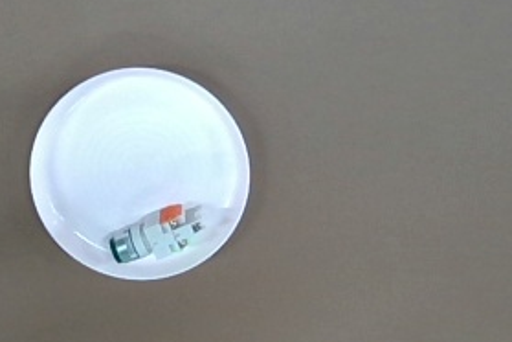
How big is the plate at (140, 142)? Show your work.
True span ≈ 18.4 cm
Edges: (30, 174), (248, 174)
Apparent span = 248 - 30 = 218 px
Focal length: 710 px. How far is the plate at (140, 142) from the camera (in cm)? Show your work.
Depth = focal length · true span / apparent span = 710 · 18.4 / 218 = 59.9 cm
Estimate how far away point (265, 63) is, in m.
0.592
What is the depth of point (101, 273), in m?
0.632
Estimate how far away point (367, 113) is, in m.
0.601
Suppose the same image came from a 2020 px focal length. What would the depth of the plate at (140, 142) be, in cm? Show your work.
Depth = focal length · true span / apparent span = 2020 · 18.4 / 218 = 170.5 cm
